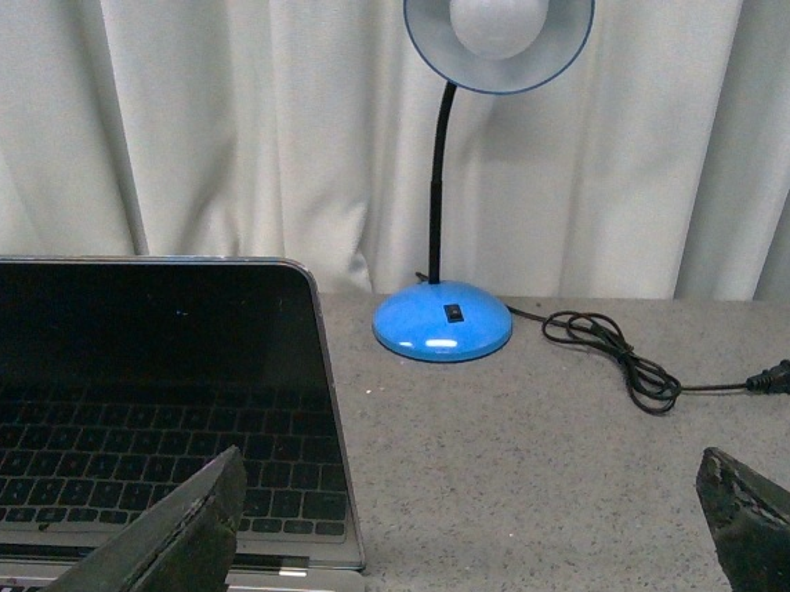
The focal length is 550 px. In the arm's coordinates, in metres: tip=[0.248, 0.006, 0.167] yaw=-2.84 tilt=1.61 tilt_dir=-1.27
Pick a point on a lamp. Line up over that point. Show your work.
Lamp: at (489, 47)
Where the gripper would land: below the image
Error right in the image: about 0.041 m
Error up in the image: about 0.317 m
Image right, in the arm's axes = (cos(yaw), sin(yaw)) = (cos(-2.84), sin(-2.84)) = (-0.955, -0.297)
Image up, in the arm's axes = (-sin(yaw), cos(yaw)) = (0.297, -0.955)
Move = error right * image right + error up * image up = 0.041 * (-0.955, -0.297) + 0.317 * (0.297, -0.955) = (0.055, -0.315) m
Target = tip + move = (0.248, 0.006) + (0.055, -0.315) = (0.303, -0.309) m
Length of the move = sqrt(0.055^2 + (-0.315)^2) = 0.320 m
Already lined up (within 0.02 m)? 0.320 >= 0.02, so no
